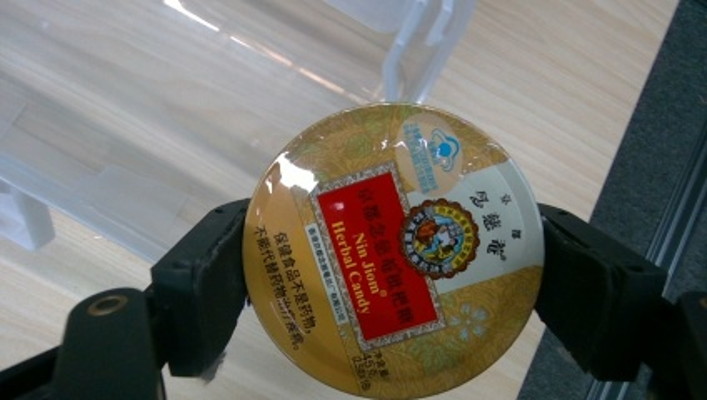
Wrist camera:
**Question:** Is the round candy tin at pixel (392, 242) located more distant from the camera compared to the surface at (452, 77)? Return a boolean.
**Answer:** false

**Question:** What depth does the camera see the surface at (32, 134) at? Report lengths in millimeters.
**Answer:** 236 mm

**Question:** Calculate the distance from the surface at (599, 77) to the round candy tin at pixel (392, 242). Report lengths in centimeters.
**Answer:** 29.2 cm

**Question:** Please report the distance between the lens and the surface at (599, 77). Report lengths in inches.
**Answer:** 11.0 in

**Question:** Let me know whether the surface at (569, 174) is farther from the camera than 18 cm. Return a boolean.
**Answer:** true

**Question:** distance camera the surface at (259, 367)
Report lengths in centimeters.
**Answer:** 23.2 cm

